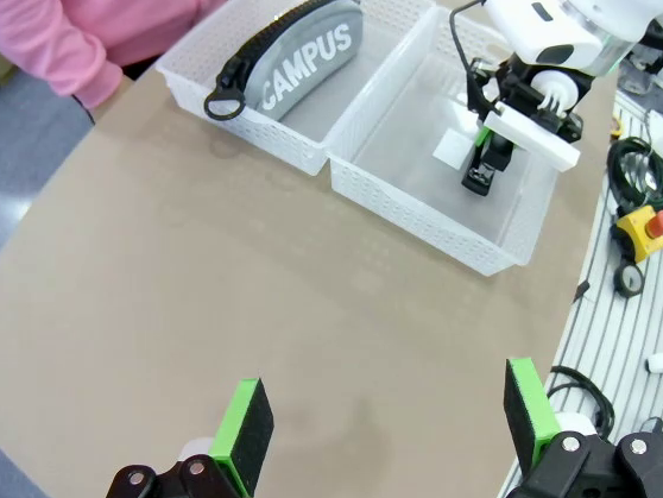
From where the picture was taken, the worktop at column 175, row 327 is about 15.4 in away.
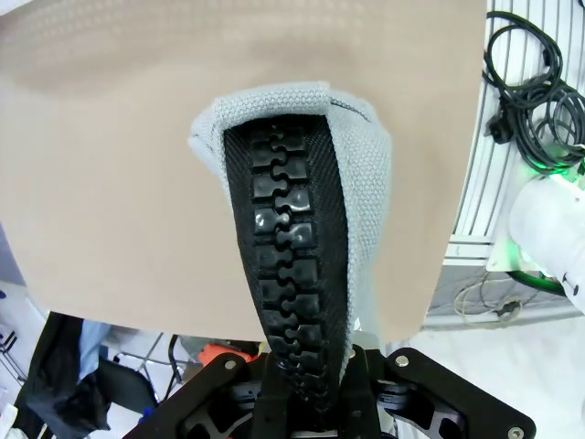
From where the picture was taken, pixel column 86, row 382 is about 55.4 in away.
